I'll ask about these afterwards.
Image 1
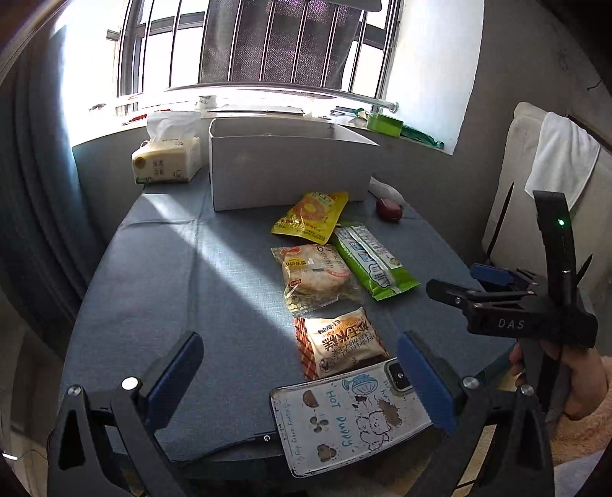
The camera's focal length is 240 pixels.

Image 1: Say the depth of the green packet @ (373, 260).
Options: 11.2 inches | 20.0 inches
11.2 inches
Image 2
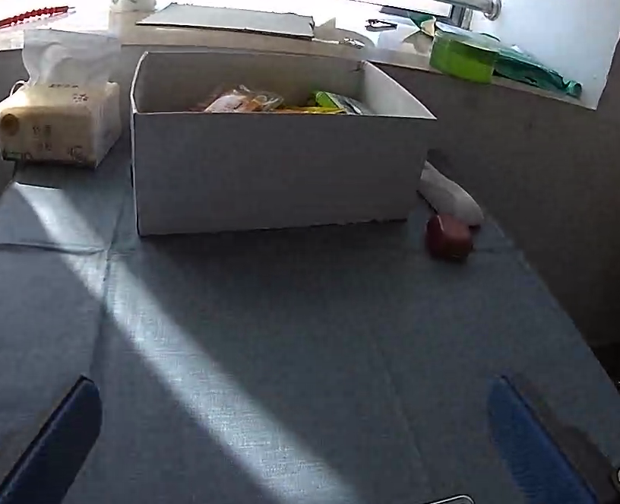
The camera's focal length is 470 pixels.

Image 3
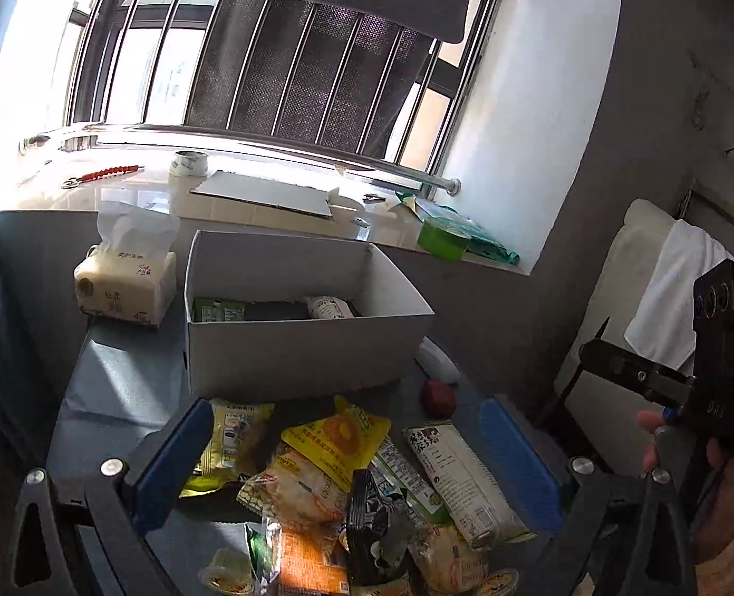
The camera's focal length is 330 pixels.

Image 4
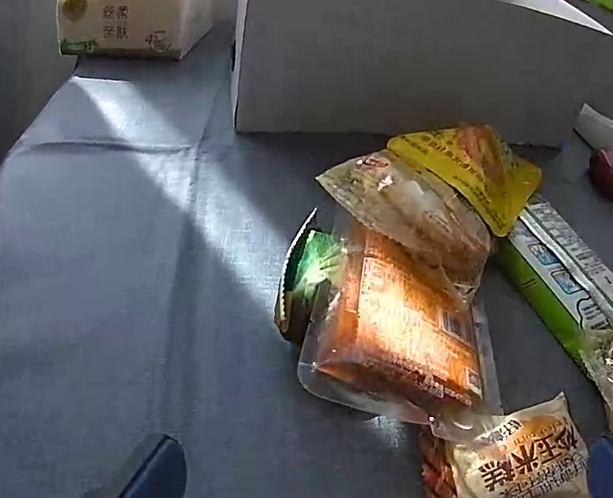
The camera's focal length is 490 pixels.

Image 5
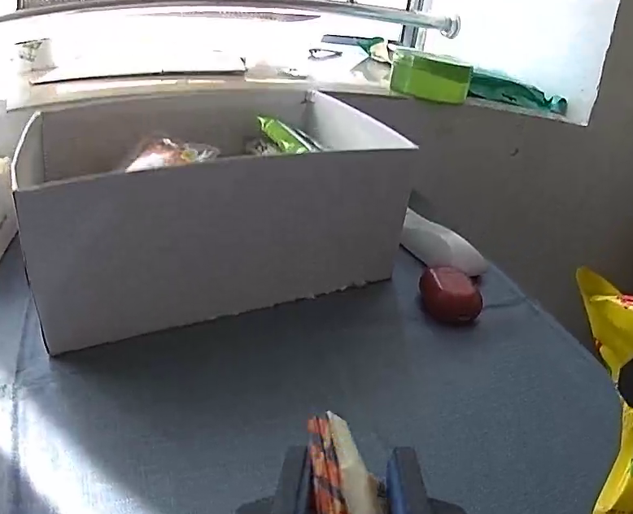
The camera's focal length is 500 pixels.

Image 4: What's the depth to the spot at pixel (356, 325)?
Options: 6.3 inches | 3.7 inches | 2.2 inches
6.3 inches
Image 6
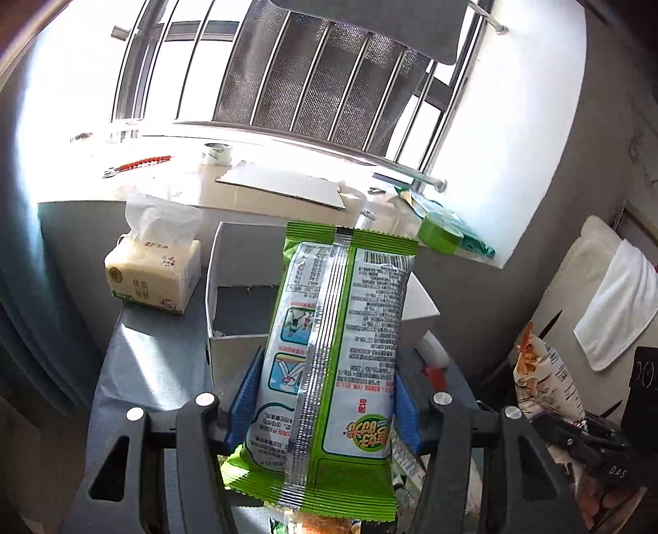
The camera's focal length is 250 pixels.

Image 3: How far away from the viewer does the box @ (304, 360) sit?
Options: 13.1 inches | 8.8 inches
13.1 inches
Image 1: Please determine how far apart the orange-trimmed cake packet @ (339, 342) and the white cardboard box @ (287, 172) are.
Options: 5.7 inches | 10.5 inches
10.5 inches
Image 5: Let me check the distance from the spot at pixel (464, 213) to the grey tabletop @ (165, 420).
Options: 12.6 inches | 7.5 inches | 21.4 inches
21.4 inches
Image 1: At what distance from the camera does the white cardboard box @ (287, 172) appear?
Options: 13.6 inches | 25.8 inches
13.6 inches
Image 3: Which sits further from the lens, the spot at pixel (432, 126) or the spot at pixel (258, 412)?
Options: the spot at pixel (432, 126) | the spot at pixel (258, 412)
the spot at pixel (432, 126)
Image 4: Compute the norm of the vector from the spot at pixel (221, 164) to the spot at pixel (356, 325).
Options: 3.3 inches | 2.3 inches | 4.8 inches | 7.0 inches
7.0 inches
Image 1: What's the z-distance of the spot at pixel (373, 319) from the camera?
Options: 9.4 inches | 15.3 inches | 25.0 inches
9.4 inches
